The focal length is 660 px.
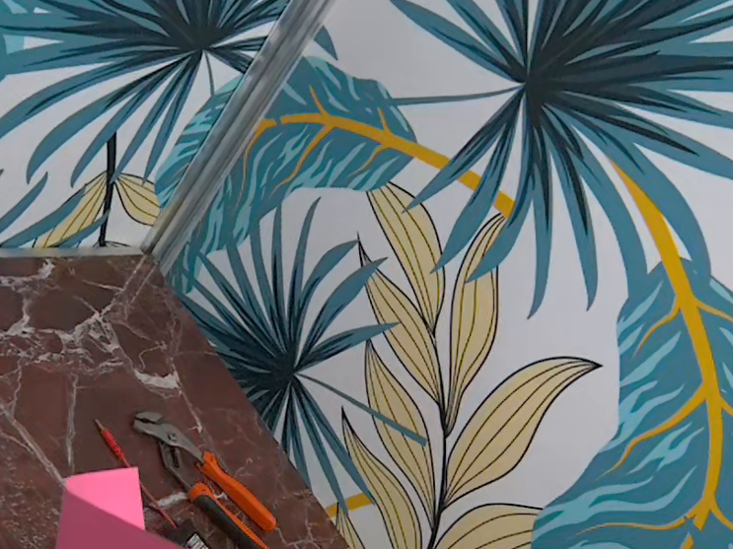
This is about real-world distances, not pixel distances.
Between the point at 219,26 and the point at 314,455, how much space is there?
507 mm

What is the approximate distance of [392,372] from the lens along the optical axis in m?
0.822

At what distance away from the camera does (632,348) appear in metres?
0.713

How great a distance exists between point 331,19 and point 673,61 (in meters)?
0.364

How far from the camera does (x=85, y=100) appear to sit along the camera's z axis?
70.7 centimetres

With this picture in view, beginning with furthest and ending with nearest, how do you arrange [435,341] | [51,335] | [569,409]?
[435,341]
[569,409]
[51,335]

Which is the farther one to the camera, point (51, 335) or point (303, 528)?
point (303, 528)

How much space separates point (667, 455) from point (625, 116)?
0.305m

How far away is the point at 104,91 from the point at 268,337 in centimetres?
35.9

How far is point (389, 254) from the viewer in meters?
0.825

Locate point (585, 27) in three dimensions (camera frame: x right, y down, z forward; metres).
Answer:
(0.194, -0.210, 0.738)

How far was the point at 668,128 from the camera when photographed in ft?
2.312

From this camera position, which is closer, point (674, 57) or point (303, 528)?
point (674, 57)

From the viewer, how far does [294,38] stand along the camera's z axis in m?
0.865

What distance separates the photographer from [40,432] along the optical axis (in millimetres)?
576

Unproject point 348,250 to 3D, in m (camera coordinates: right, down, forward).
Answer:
(-0.029, -0.022, 0.847)

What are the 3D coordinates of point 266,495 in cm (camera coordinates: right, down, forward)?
(-11.8, 24.4, 74.8)

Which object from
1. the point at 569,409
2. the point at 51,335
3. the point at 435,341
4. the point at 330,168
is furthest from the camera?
the point at 330,168

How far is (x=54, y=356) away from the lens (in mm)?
660

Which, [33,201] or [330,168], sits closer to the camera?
[33,201]

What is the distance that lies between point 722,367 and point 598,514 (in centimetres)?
17.6

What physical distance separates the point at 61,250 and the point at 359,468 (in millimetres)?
471

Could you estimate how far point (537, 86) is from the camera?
75.5 cm
